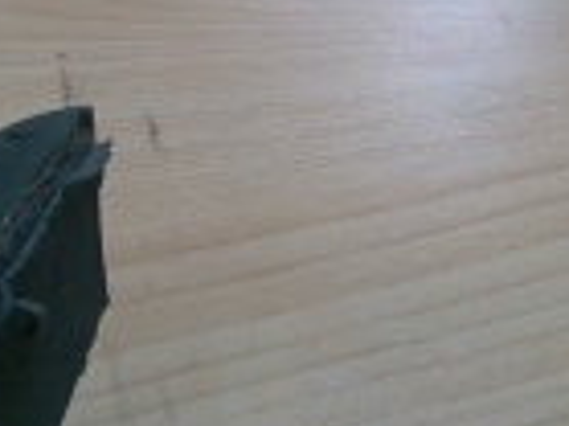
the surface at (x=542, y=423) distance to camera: 18.5 centimetres
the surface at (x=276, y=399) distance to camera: 18.4 centimetres
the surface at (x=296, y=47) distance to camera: 26.4 centimetres
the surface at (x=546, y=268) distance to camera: 21.3 centimetres
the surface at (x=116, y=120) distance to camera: 23.5 centimetres
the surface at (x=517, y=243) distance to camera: 21.8 centimetres
